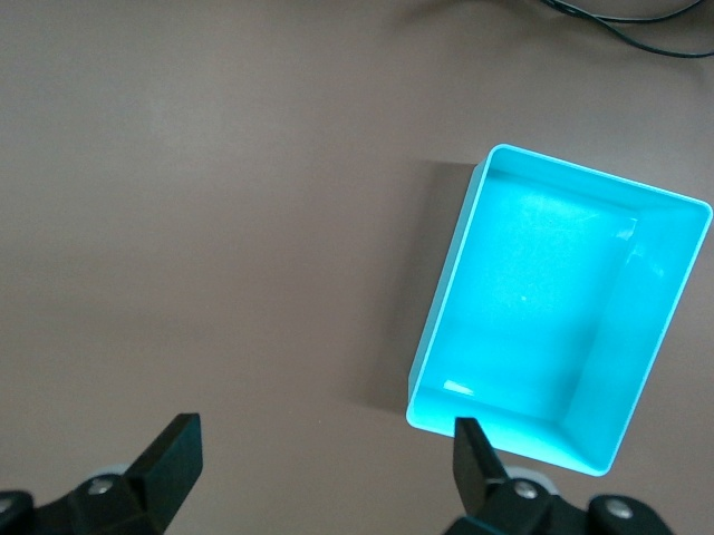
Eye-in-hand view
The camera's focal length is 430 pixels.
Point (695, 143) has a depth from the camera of 53 centimeters.
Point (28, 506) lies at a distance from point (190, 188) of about 50 centimeters.
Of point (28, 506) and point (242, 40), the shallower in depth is point (28, 506).
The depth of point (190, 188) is 55 centimeters.
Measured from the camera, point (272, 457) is 60 centimeters away.
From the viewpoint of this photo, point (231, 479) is 61 centimeters away.
